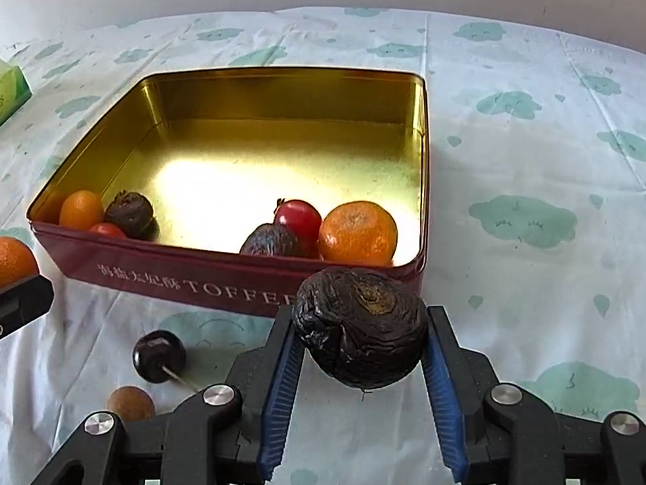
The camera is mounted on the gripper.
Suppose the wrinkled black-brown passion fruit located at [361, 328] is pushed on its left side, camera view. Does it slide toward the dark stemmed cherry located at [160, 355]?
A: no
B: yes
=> A
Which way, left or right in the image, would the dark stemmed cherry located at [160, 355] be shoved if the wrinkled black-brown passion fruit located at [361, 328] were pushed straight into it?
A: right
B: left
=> B
